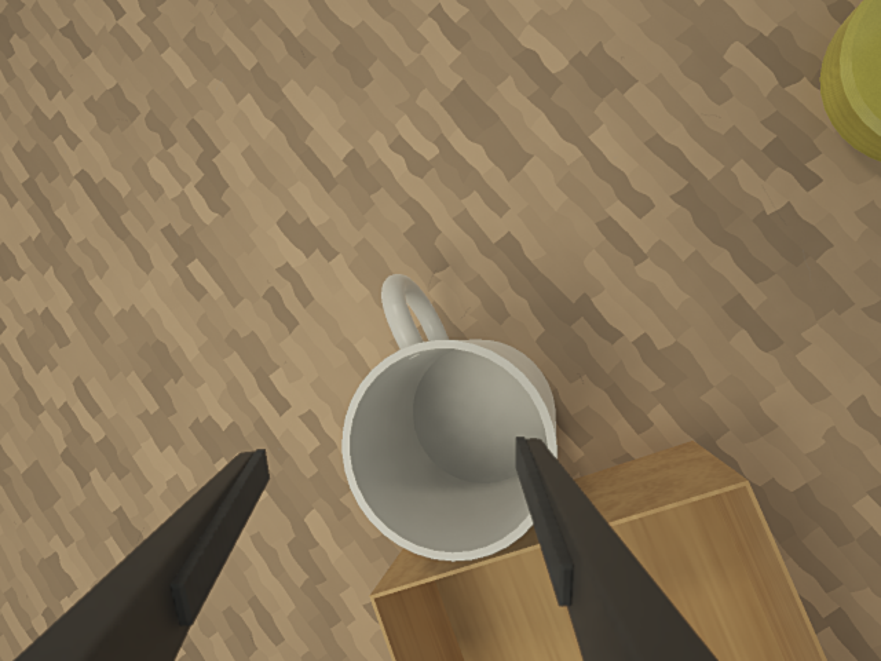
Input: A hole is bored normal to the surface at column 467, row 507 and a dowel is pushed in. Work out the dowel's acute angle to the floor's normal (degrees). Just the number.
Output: 90
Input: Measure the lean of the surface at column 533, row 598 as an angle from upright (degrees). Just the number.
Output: 90
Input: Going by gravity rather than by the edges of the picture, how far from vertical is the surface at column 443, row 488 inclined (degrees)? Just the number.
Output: 0
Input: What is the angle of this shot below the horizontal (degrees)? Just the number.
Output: 77
